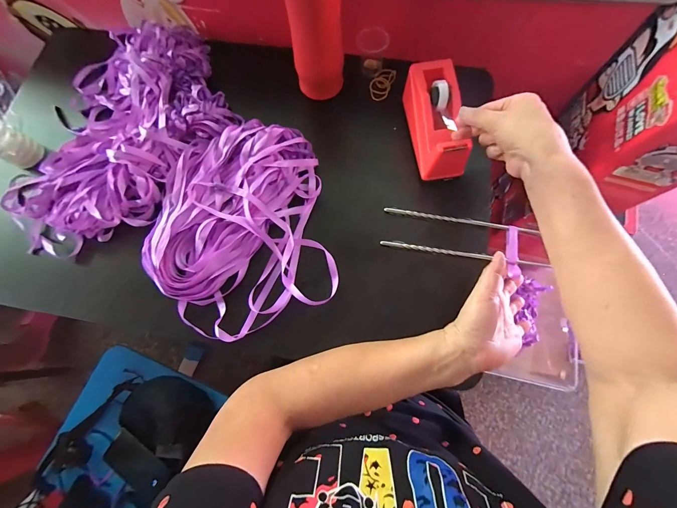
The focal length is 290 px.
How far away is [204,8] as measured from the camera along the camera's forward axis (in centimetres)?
49.0

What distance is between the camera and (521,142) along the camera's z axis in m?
0.292

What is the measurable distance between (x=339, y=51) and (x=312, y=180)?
19.0cm

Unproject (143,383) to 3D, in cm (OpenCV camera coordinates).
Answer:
(-46.4, 30.6, 69.2)

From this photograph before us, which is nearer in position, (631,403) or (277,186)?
(631,403)

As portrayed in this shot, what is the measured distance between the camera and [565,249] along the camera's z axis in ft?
0.950

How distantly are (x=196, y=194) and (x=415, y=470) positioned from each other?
41.2 centimetres

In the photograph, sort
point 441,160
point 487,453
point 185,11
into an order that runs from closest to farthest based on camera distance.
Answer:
point 487,453 → point 441,160 → point 185,11

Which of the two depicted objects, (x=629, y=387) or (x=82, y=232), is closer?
(x=629, y=387)

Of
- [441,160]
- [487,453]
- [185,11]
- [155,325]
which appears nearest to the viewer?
[487,453]

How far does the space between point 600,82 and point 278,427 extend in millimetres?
688

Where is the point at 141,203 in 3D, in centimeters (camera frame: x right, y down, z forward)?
(-28.2, -7.2, 41.5)

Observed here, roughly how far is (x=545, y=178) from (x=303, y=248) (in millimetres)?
287

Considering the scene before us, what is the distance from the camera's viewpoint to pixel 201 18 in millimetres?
500

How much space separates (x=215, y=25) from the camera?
20.52 inches

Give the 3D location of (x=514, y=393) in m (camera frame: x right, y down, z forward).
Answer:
(0.639, 0.506, 1.059)

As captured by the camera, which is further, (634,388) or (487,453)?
(487,453)

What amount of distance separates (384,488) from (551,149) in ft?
1.118

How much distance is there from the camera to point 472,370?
31.9 centimetres

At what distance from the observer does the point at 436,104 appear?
1.277ft

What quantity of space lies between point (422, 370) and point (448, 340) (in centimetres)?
4.4

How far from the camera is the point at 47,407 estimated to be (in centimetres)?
128.2

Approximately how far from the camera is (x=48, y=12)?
0.564 meters
